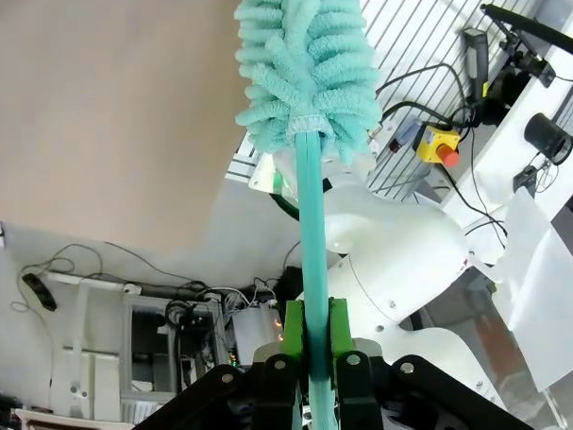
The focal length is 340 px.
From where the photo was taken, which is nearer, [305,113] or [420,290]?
[305,113]

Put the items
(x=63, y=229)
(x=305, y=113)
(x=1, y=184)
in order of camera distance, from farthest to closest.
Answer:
(x=63, y=229) > (x=1, y=184) > (x=305, y=113)

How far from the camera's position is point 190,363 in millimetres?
1882

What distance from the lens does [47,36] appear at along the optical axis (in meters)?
0.298

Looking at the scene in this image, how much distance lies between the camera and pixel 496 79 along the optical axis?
2.060ft

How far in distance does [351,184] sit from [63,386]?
3.652 m

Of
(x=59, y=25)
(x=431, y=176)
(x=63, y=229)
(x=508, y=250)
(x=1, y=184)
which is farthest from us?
(x=431, y=176)

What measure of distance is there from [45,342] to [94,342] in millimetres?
461

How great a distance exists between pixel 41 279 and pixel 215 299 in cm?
110.5

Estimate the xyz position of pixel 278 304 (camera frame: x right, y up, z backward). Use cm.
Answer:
(-5.3, -55.1, -205.9)

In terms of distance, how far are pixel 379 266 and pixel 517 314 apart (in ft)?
2.361

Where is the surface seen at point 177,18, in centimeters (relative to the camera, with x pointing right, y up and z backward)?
(-12.7, 22.8, -33.9)

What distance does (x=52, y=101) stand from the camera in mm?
355

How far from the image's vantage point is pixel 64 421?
1.106 m

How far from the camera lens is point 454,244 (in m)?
0.363

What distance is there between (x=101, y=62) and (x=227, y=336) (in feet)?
6.214

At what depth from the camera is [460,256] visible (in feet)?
1.195

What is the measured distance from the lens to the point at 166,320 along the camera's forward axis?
1752mm

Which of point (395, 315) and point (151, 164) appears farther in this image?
point (151, 164)

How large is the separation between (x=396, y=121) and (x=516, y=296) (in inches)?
21.22

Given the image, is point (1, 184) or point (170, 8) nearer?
point (170, 8)

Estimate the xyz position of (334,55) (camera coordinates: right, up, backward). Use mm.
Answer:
(20, 68, -134)

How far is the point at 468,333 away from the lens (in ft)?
9.075
